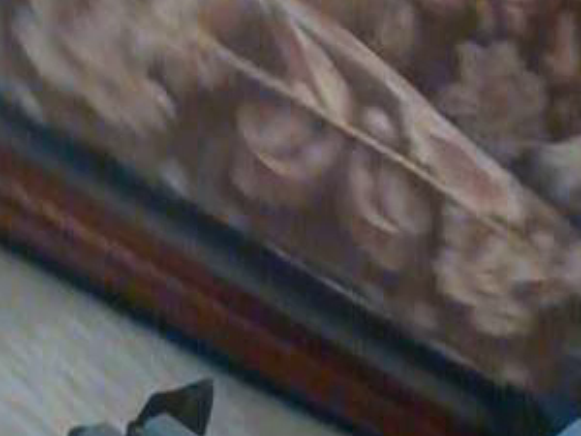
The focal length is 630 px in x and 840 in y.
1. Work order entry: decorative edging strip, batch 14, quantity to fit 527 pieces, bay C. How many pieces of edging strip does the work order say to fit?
527 pieces
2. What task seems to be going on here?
It isn't clear, as the photo only shows a blurry close view of a patterned surface with a dark border and no obvious action.
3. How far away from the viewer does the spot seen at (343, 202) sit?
Close to 88 centimeters.
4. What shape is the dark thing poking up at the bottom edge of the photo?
It is angular, with a pointed tip.
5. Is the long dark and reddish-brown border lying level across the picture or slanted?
It is slanted, running down from the left towards the lower right.
